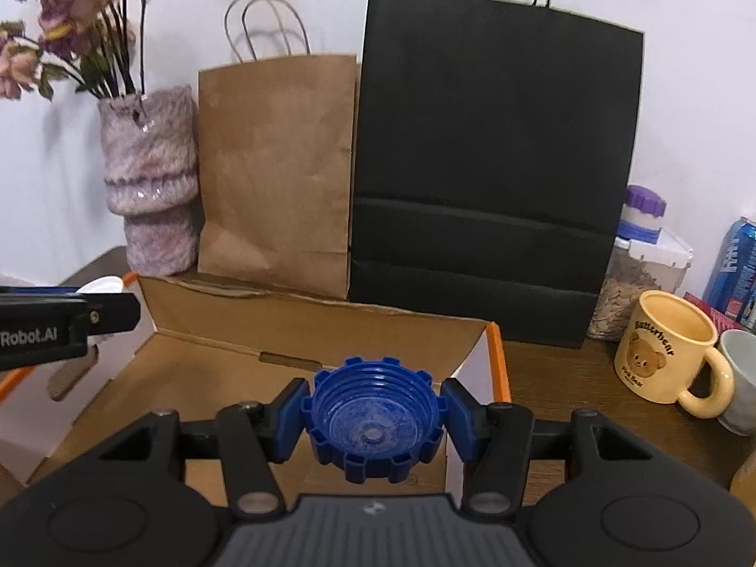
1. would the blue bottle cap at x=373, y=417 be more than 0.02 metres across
Yes
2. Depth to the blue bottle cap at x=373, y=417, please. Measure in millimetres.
About 132 millimetres from the camera.
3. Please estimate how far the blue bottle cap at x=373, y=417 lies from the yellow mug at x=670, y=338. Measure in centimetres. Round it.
roughly 30 centimetres
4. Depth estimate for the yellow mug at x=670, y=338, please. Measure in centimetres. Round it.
27 centimetres or so.
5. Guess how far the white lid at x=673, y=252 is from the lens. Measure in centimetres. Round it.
Roughly 31 centimetres.
